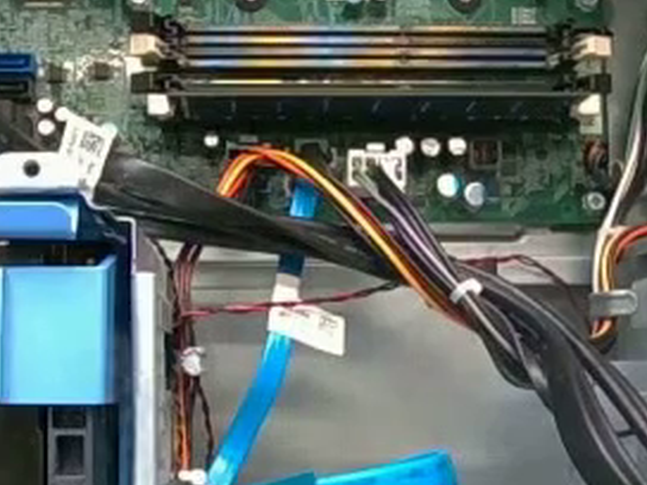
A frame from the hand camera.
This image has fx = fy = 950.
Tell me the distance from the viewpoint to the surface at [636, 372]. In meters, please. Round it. 0.28 m
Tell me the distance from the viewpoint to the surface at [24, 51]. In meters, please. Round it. 0.32 m
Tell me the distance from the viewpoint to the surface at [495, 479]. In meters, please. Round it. 0.34 m
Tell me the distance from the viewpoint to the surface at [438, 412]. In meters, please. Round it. 0.34 m
